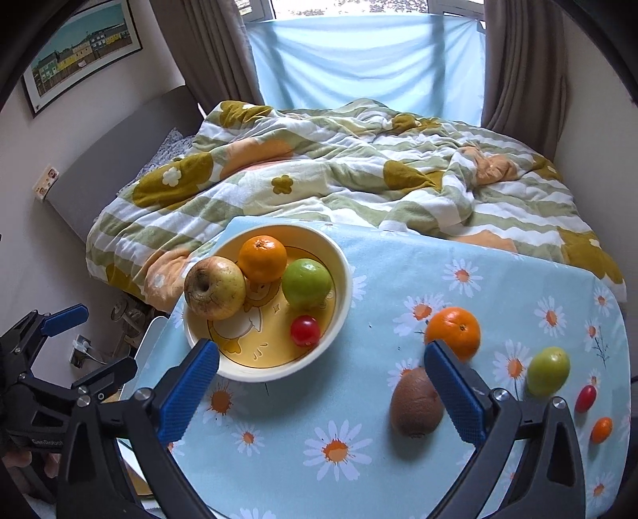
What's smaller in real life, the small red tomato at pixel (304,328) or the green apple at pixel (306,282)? small red tomato
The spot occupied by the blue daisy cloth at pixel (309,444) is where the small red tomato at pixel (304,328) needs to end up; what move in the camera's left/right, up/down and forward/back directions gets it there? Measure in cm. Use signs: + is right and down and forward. +0.5, +11.0, -3.7
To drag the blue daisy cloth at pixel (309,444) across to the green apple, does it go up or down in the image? up
